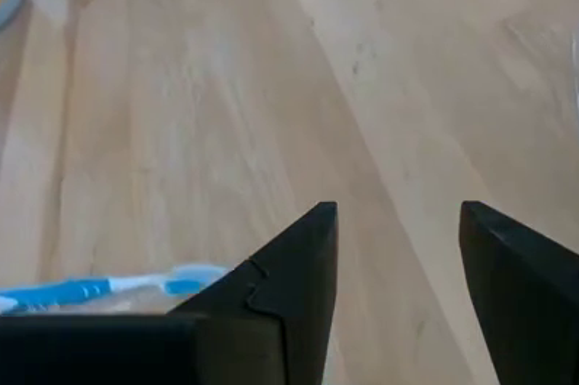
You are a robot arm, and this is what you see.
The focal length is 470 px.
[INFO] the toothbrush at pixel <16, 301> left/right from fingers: left by 0.191 m
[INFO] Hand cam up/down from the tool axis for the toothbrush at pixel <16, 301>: down
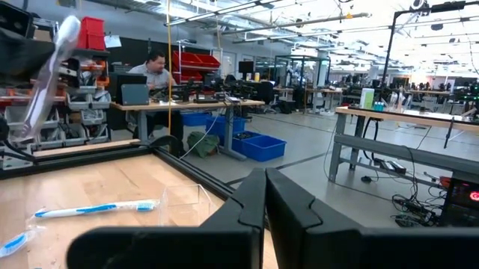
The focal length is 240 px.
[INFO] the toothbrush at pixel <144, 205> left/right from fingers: left by 0.186 m
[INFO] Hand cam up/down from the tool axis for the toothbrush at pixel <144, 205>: down
